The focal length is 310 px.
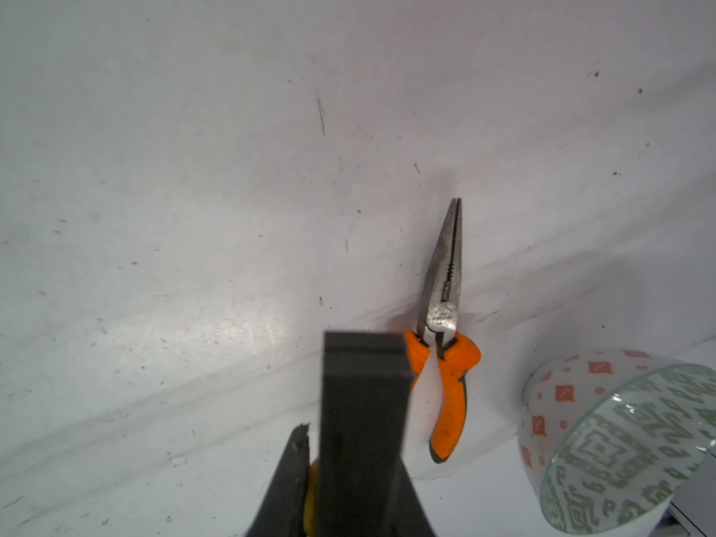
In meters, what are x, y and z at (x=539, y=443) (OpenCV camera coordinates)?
(0.101, 0.092, 0.179)

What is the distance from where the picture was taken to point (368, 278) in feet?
0.55

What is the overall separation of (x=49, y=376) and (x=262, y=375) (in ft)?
0.34

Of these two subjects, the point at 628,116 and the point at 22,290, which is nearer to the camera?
the point at 22,290

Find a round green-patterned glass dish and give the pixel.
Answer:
(626,444)

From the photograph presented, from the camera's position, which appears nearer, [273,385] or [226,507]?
[273,385]

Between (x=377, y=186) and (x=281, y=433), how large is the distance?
0.487ft

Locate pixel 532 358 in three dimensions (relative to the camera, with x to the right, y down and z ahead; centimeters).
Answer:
(11.8, 5.7, 21.7)

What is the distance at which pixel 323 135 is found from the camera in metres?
0.14

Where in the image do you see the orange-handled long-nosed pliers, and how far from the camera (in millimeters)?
(445, 354), 175 millimeters

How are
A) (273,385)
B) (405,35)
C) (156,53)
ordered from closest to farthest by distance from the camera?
(156,53)
(405,35)
(273,385)

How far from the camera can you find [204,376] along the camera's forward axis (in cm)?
16.1

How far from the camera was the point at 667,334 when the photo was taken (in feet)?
0.81

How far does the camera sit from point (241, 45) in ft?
0.39

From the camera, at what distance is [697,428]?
19.9 cm

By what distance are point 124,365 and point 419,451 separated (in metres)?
0.19

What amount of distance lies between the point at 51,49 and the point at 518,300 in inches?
9.76

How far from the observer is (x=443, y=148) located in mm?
154

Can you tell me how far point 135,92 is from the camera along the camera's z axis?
115 millimetres
